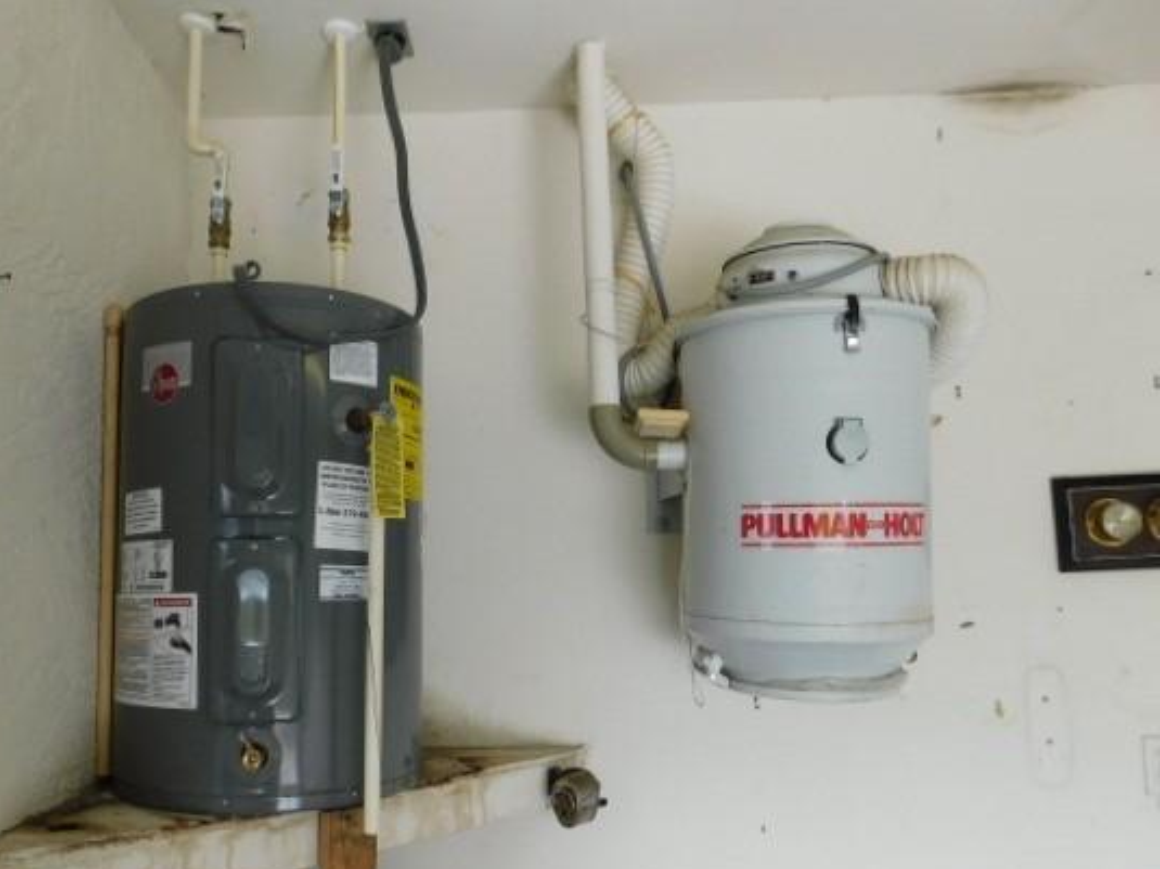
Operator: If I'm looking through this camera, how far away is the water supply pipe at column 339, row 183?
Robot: 165 centimeters
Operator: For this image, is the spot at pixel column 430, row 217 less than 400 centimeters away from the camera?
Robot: yes
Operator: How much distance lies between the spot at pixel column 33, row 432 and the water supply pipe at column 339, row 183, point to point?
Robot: 63 centimeters
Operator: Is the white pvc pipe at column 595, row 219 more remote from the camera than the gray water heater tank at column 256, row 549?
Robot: yes
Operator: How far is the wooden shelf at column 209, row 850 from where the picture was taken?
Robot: 139 centimeters
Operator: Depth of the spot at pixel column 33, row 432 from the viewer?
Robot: 149 centimeters
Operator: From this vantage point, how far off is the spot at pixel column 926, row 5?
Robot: 173 centimeters
